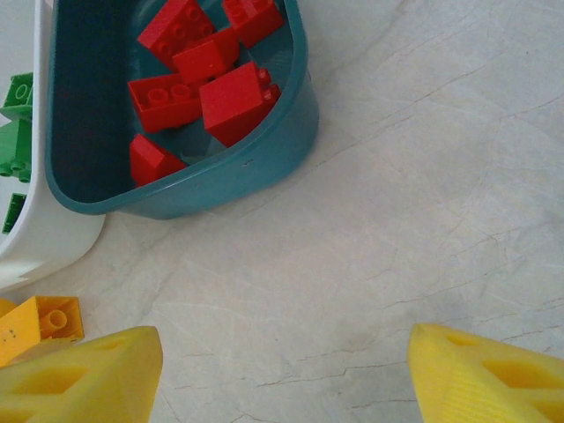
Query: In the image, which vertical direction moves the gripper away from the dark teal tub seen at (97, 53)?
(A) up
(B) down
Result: (B)
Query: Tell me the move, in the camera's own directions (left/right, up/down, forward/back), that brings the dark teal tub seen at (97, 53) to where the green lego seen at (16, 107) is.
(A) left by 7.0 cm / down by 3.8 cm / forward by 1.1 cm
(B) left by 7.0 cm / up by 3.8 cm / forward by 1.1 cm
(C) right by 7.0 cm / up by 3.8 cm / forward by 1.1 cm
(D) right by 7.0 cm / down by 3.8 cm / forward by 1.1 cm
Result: (A)
